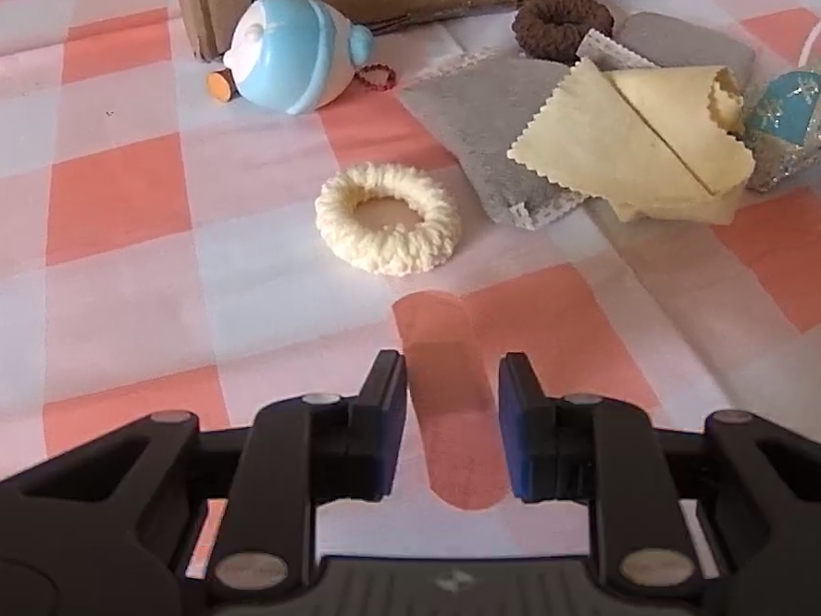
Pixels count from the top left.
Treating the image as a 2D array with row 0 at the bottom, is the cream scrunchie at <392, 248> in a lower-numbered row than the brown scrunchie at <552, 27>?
Yes
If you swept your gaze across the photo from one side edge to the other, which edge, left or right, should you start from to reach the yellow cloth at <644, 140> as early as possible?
Right
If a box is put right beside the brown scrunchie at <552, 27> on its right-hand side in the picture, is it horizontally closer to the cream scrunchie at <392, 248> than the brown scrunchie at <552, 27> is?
No
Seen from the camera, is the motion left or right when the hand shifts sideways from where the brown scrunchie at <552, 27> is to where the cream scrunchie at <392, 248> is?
Left
